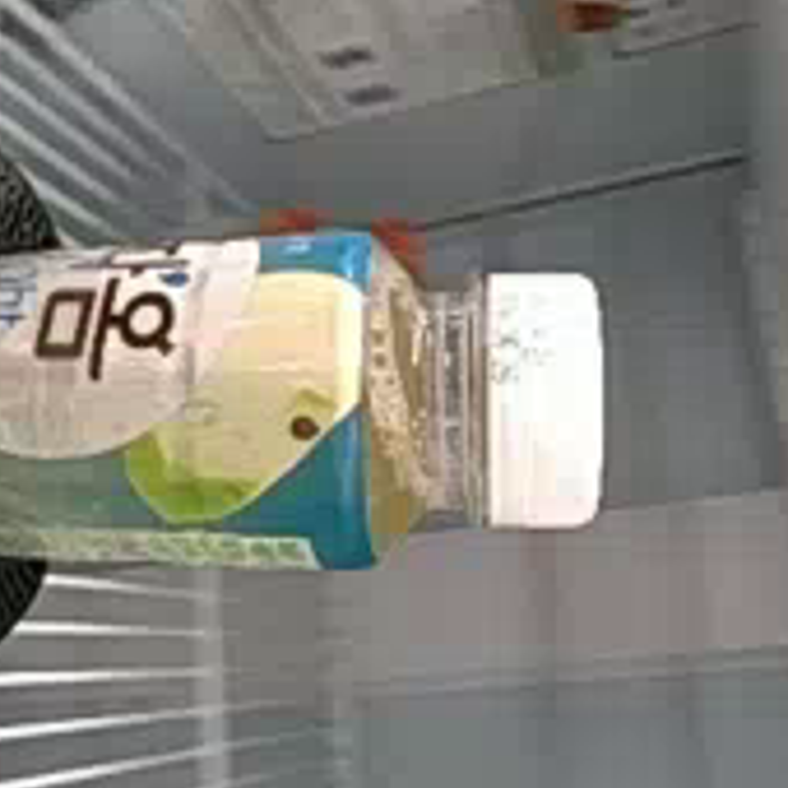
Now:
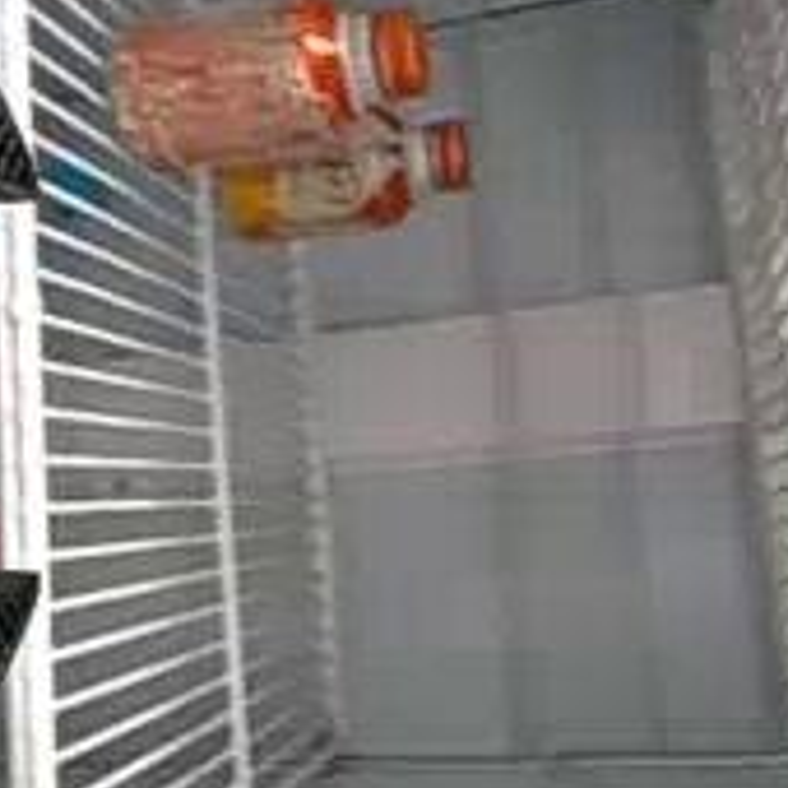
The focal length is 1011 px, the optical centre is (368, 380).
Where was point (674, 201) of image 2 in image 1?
[723, 397]
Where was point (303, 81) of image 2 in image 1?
hidden
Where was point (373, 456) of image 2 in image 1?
[401, 679]
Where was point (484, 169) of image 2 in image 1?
hidden
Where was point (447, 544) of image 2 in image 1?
[484, 781]
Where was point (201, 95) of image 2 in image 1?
hidden
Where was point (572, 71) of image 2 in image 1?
[607, 262]
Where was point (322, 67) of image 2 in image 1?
hidden
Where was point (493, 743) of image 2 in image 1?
out of view
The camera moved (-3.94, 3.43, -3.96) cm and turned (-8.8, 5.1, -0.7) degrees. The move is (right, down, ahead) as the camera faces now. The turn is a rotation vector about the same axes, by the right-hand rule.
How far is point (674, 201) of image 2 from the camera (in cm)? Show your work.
In image 1: (723, 397)
Lens distortion: small
Corrected for the turn = (723, 397) rotated by (8.8, -5.1, 0.7) degrees = (628, 246)
Parallax in x = 628 - 674 = -46 px
Pixels from centre = 628 - 368 = 260 px
Depth = (focal length * move right - pixels from centre * move ahead) / parallax = (1011 * (-3.94) - 260 * (-3.96)) / (-46) = (-3983.34 - (-1029.6)) / (-46) = -2953.74 / (-46) = 64.2 cm
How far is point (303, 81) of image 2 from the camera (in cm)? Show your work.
In image 1: hidden, so can't triangulate
Depth: about 40.5 cm
